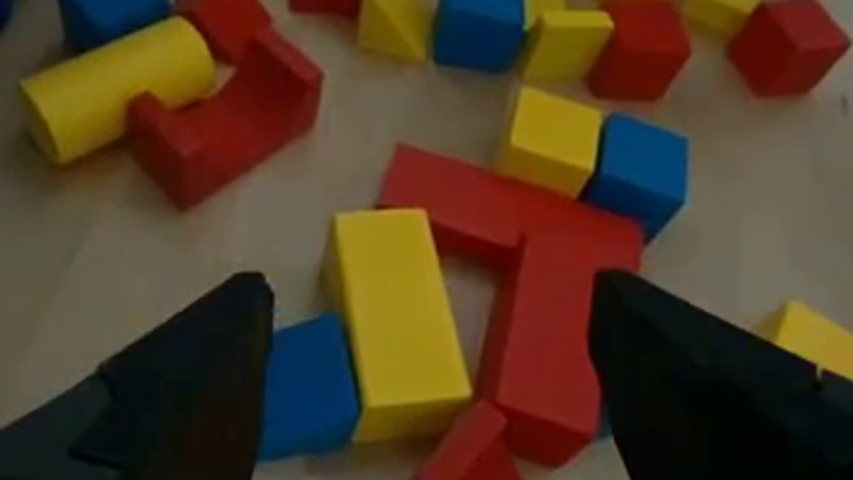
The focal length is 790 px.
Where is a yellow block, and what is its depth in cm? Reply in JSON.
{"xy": [383, 261], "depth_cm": 23.2}
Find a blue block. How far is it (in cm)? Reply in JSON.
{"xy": [313, 393], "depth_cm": 21.4}
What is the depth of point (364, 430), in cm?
21.5
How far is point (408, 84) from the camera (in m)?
0.319
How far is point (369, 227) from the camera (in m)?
0.238
